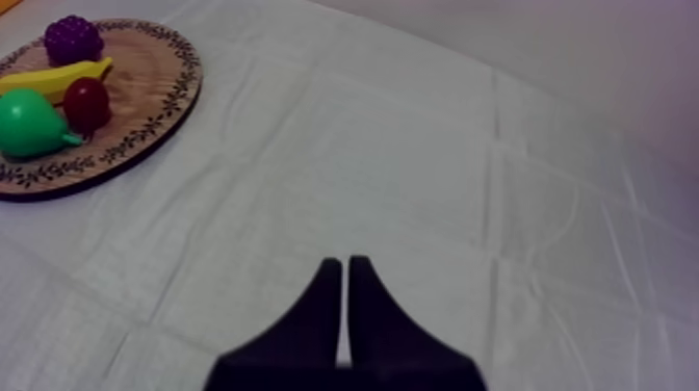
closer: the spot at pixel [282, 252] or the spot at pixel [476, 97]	The spot at pixel [282, 252].
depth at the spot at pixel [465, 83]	53.0 cm.
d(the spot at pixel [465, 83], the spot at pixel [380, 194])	26.0 cm.
